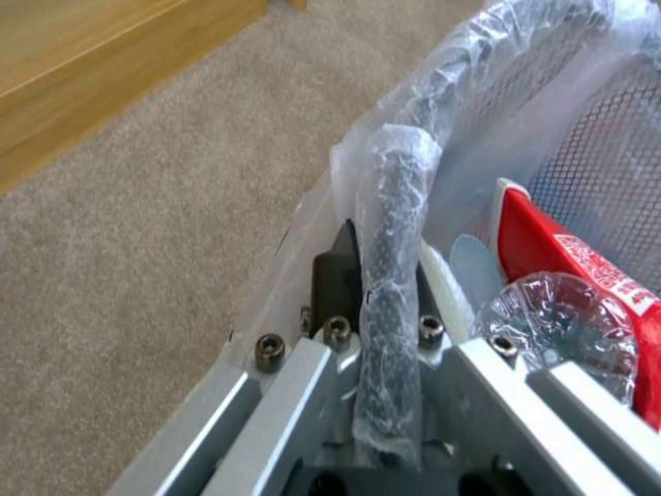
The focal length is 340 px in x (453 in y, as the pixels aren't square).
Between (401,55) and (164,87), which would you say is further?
(401,55)

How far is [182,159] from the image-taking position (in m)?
0.49

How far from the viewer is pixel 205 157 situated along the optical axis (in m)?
0.50

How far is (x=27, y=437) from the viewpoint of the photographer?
30.4 cm

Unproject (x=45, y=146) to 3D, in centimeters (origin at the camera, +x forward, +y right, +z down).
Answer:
(41.9, -36.0, -9.7)

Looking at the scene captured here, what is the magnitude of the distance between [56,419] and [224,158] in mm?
312

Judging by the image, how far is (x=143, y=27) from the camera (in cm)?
47.5

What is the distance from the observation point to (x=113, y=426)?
322mm

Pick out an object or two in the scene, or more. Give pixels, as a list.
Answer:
- clear bottle (558, 330)
- red packet (530, 238)

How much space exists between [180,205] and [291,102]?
0.816 ft

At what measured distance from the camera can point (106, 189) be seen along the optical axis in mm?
436

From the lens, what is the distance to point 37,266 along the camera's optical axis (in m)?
0.37

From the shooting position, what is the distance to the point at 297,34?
2.303 ft

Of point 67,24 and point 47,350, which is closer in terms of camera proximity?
point 47,350

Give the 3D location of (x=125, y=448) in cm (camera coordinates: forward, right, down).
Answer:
(31.5, -19.4, 14.1)

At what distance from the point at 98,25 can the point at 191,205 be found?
219 millimetres

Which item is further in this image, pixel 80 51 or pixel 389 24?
pixel 389 24

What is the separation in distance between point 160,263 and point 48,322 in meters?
0.12
